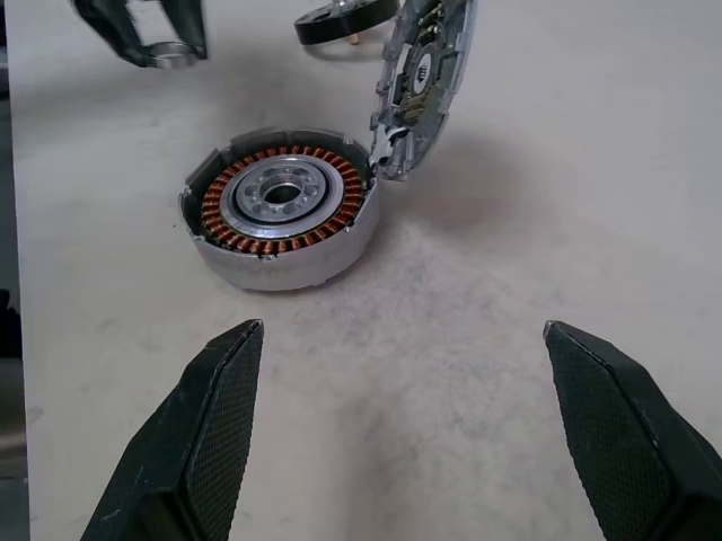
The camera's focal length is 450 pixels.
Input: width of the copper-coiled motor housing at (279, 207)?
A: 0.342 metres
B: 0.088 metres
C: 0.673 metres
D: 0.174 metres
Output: B
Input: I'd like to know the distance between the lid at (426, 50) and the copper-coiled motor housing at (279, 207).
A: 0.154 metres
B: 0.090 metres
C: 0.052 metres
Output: B
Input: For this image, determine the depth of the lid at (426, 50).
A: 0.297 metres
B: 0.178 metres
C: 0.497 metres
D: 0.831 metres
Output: B
